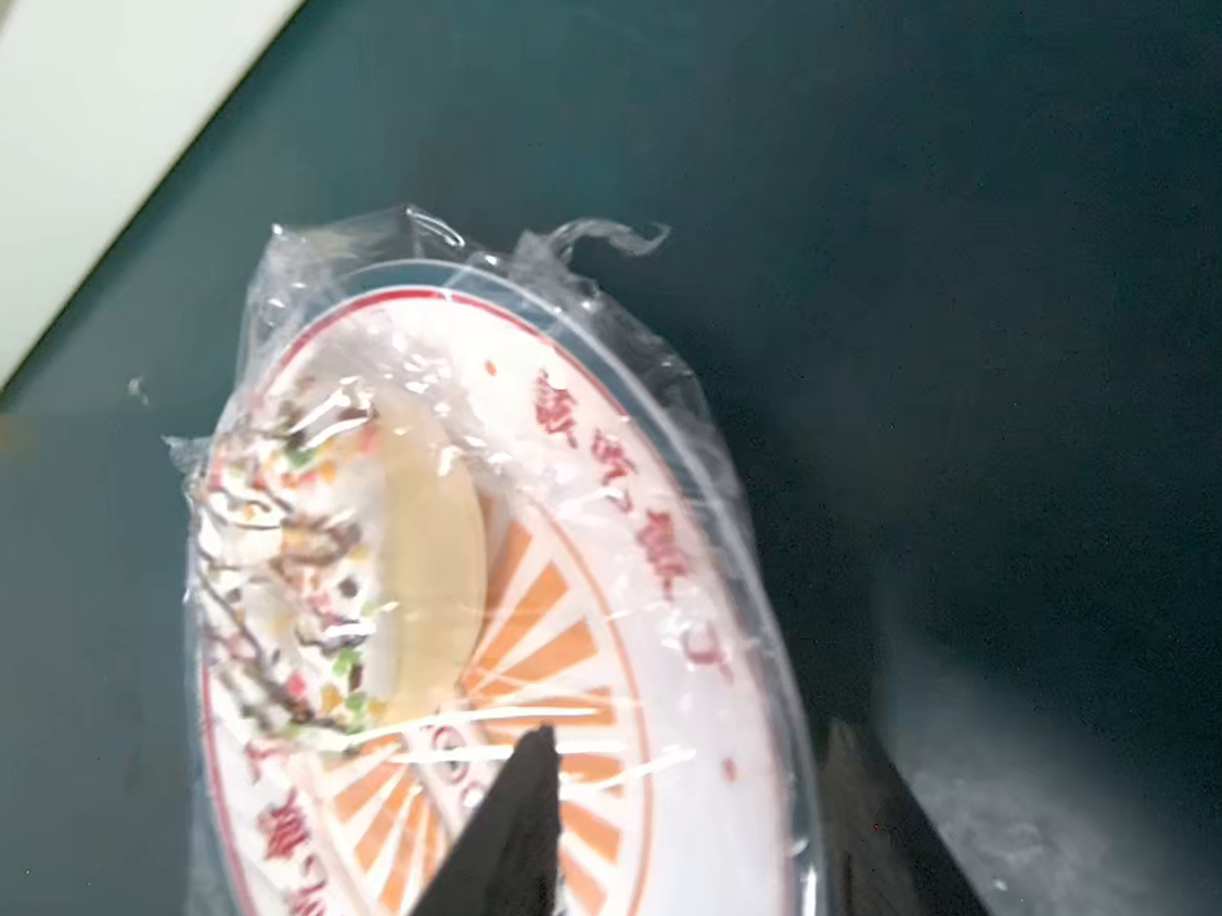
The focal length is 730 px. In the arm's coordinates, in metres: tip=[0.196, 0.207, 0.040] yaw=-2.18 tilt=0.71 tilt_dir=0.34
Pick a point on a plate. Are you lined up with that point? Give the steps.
Plate: at (680, 622)
Going straight down, the gripper lands at: (764, 726)
Gap right in the picture ~ -0.015 m
Gap up in the picture ~ 0.011 m
Picture right, in the arm's axes = (cos(yaw), sin(yaw)) = (cos(-2.18), sin(-2.18)) = (-0.572, -0.820)
Picture up, in the arm's axes = (-sin(yaw), cos(yaw)) = (0.820, -0.572)
Move = gap right * picture right + gap up * picture up = -0.015 * (-0.572, -0.820) + 0.011 * (0.820, -0.572) = (0.018, 0.006) m
New position = tip + move = (0.196, 0.207) + (0.018, 0.006) = (0.214, 0.213) m
Length of the move = sqrt(0.018**2 + 0.006**2) = 0.019 m
Lined up (within 0.02 m)? 0.019 < 0.02, so yes
